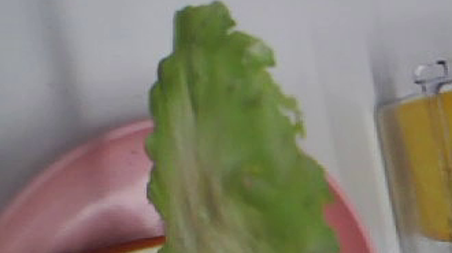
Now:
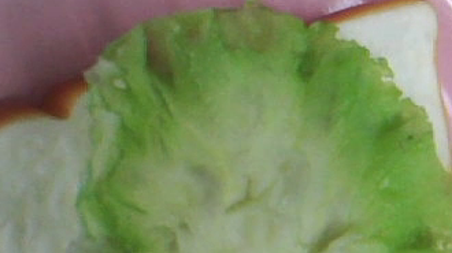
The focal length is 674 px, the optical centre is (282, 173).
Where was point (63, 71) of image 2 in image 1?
[84, 246]
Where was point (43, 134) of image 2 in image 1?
out of view
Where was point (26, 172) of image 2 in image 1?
out of view
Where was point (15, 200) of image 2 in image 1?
out of view
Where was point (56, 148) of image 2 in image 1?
out of view
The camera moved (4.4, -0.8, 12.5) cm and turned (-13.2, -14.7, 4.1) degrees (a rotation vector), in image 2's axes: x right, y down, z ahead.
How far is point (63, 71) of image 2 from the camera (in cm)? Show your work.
In image 1: (84, 246)
Lens distortion: small
Without the rotation = (84, 246) rotated by (13.2, 14.7, -4.1) degrees = (263, 97)
Disparity in x = 263 - 63 = 200 px
Pixels from centre = 263 - 282 = -19 px
Depth = (focal length * move right - pixels from centre * move ahead) / disparity = (674 * 4.4 - (-19) * 12.5) / 200 = (2965.6 - (-237.5)) / 200 = 3203.1 / 200 = 16.0 cm
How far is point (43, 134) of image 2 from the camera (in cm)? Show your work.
In image 1: out of view, so can't triangulate
Estimated depth ≈ 14.3 cm
